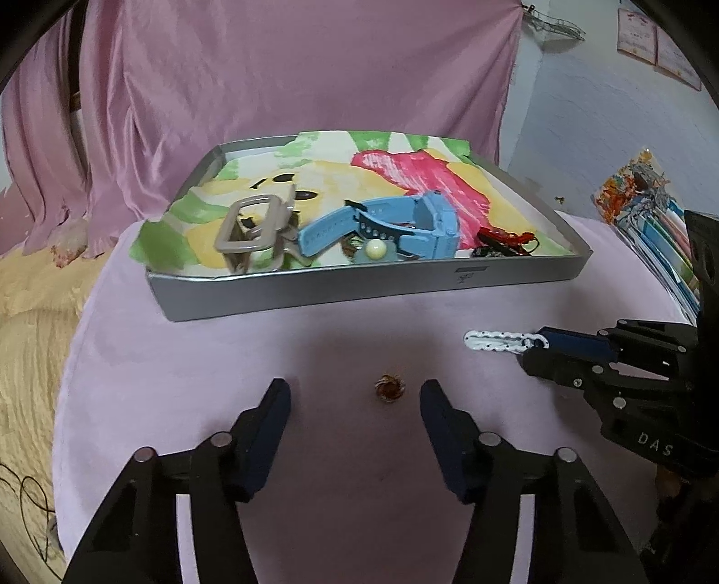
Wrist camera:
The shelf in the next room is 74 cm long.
Operator: Please give distance of the pink-covered table @ (314, 498) from the surface at (212, 399).
Robot: The 3D distance between the pink-covered table @ (314, 498) and the surface at (212, 399) comes to 6.5 cm.
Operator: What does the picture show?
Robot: Black robot grippers over a pink-covered table with a tray of small accessories and a few loose items.
Operator: Depth-wise, how much farther is the surface at (368, 398) than the pink-covered table @ (314, 498)?
Robot: Subtracting the depth of the pink-covered table @ (314, 498) from that of the surface at (368, 398) gives 3.4 cm.
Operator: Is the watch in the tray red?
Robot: No, it's blue.
Operator: Report the depth value at the surface at (364, 537).
Robot: Relative to the camera, the surface at (364, 537) sits at a depth of 7.8 cm.
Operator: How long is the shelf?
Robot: 74 cm
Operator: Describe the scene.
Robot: A table covered with a pale pink-purple cloth holds a grey-rimmed tray with a colourful printed base, containing a blue watch, a beige buckle-like item and some small dark and red pieces. A small round brown item lies on the cloth in front of the tray, between two black gripper fingers. On the right, another black gripper is by a white hair-clip-like object, and a pink curtain hangs behind.
